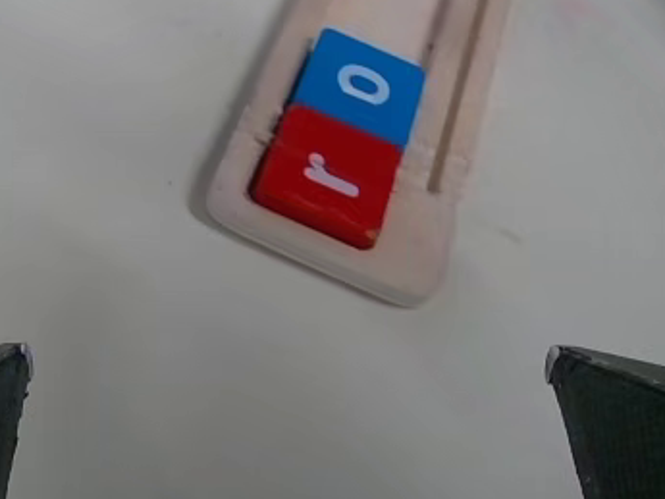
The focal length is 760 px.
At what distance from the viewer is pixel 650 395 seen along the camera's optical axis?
8.4 cm

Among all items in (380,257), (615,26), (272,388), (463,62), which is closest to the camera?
(272,388)

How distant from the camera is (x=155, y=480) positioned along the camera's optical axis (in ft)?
0.447

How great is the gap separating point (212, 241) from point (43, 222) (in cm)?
3.8

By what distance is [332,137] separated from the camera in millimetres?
194

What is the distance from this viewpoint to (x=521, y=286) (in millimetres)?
196

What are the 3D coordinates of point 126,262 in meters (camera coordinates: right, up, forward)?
(-0.045, -0.003, 0.162)

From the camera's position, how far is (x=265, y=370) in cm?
15.7

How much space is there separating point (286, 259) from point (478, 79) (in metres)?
0.092

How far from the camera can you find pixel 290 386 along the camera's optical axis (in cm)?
15.8

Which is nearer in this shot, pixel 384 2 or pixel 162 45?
pixel 162 45

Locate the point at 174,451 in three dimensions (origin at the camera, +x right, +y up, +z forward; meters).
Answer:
(-0.030, -0.039, 0.141)

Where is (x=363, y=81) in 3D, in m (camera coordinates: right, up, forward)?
(0.007, 0.044, 0.208)

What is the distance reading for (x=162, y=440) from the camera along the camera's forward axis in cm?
14.1

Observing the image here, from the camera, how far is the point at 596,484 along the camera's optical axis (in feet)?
0.311

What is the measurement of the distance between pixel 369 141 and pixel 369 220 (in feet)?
0.081

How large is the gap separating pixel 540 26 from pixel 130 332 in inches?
6.87

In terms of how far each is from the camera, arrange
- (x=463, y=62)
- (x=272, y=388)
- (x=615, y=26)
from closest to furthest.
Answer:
(x=272, y=388) → (x=463, y=62) → (x=615, y=26)

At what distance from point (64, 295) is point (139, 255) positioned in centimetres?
2.0

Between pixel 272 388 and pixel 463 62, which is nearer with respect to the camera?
pixel 272 388

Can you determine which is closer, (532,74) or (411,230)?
(411,230)

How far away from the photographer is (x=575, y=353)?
10.2 centimetres
